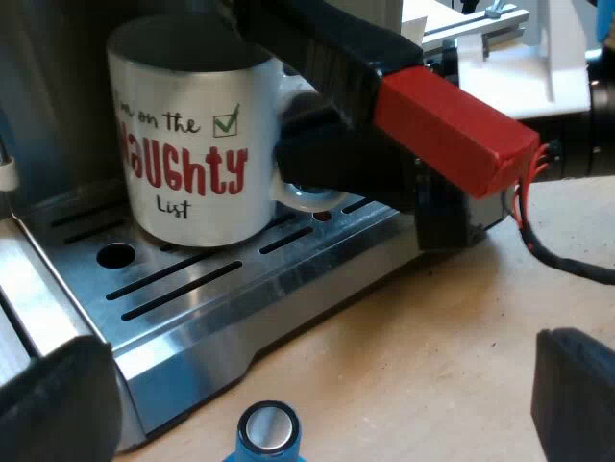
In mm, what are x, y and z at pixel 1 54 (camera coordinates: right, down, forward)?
(-139, -85, 261)

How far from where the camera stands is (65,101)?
0.961 feet

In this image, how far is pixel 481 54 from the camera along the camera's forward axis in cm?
25.2

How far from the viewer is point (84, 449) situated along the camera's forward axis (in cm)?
10.4

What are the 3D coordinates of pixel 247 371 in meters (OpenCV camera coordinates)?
(-0.038, 0.070, 0.324)

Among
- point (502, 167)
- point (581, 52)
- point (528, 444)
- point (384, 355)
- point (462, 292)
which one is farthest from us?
point (462, 292)

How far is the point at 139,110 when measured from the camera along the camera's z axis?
254 millimetres

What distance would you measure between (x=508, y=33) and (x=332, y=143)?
51.9 cm

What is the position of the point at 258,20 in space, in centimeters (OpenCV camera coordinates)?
(-2.0, -7.8, 20.4)

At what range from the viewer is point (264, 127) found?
0.903ft

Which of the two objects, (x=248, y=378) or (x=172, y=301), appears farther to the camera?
(x=248, y=378)

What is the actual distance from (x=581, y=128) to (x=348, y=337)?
174 millimetres

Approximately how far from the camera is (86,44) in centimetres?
28.2

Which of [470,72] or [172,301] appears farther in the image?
[172,301]

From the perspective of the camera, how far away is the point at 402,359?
1.115ft

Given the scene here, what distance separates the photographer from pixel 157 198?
28.6 centimetres

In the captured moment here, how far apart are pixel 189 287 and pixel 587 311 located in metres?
0.26

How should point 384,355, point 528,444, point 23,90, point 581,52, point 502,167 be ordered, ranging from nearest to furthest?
1. point 502,167
2. point 581,52
3. point 23,90
4. point 528,444
5. point 384,355

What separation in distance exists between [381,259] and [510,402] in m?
0.11

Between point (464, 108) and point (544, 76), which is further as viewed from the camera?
point (544, 76)

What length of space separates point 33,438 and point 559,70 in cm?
22.9

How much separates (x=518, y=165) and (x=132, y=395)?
18.9cm

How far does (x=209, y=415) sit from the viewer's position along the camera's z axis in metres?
0.30
